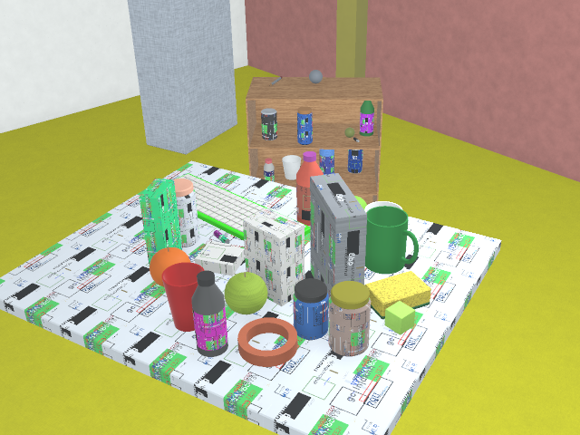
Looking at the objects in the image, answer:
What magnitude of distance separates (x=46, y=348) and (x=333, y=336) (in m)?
1.549

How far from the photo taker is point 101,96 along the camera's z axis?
14.670 feet

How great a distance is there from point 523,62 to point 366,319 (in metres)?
2.663

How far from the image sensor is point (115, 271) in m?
1.447

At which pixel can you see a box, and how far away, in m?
(160, 217), 1.373 m

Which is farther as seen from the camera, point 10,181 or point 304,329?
point 10,181

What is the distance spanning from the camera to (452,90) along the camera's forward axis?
381.8cm

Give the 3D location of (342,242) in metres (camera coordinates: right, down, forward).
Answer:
(0.092, 0.044, 1.208)

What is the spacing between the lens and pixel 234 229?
5.114 feet

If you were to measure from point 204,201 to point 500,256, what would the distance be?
161.7 centimetres

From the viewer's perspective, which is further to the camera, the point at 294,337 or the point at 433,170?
the point at 433,170

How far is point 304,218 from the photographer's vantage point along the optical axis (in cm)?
158.7

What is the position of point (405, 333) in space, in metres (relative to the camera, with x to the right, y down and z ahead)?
(0.212, 0.212, 1.254)

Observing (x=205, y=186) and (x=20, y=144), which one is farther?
(x=20, y=144)

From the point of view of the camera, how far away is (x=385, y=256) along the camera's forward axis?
4.586 ft

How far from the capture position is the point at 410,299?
1296 millimetres

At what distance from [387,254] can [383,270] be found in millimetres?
41

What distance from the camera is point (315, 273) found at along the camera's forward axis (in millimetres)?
1387
